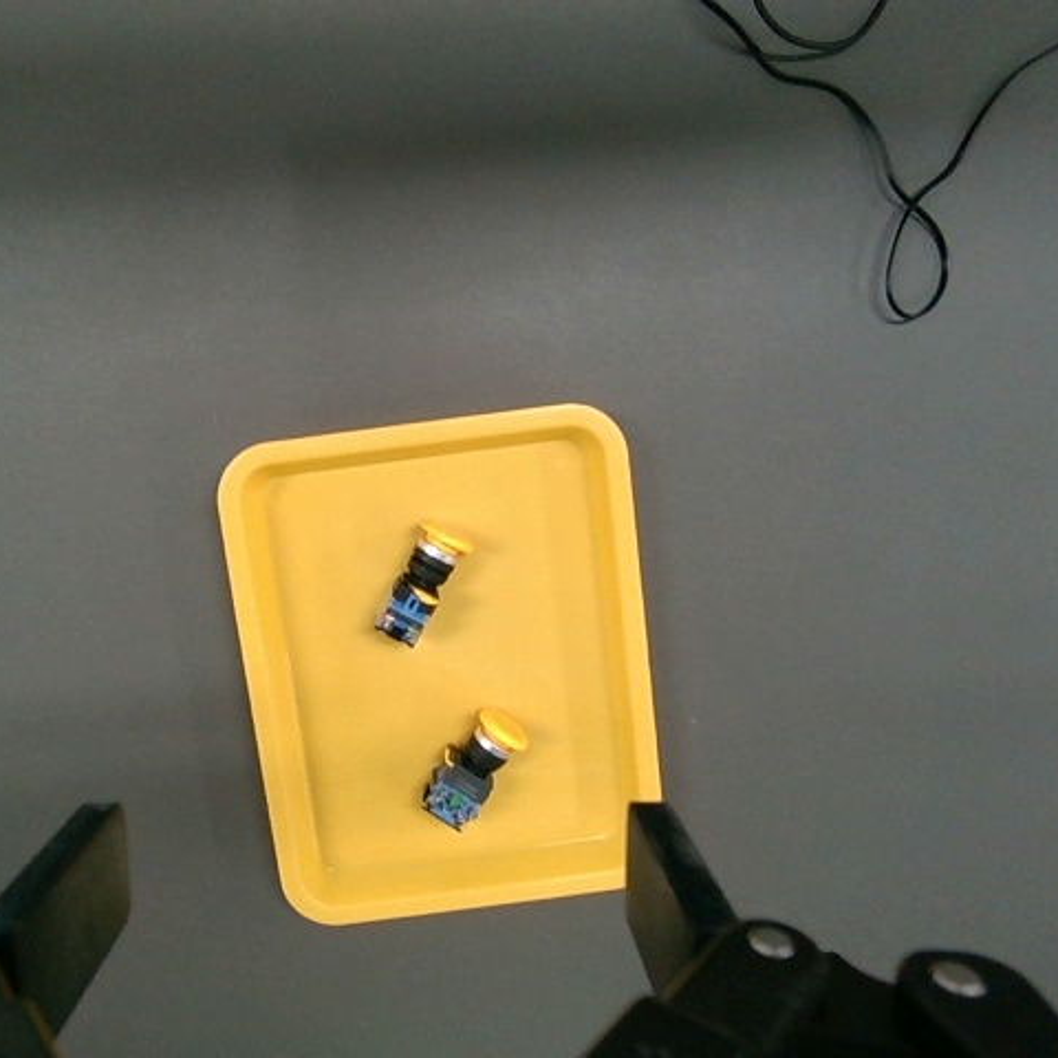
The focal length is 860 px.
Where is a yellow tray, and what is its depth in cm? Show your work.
Position in the image: (534, 633)
Endpoints: (415, 423), (478, 904)
Span in pixels = √((478 - 415)² + (904 - 423)²) = 485 px
Actual span ≈ 33.2 cm
Depth = focal length · actual span / span in pixels = 860 · 33.2 / 485 = 58.9 cm
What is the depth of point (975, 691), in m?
0.599
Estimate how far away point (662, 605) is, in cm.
59.1
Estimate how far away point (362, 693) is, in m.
0.597
